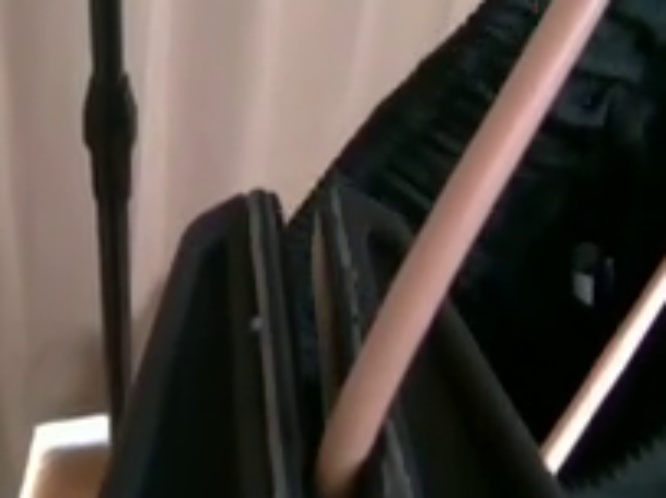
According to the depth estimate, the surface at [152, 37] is 1.04 m from the camera.
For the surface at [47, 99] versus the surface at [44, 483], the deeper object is the surface at [44, 483].
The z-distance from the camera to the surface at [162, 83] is 1.13 m.
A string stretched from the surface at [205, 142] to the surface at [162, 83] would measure 0.14 m.
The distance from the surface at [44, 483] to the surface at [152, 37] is 0.67 m.
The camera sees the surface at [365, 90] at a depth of 1.44 m.
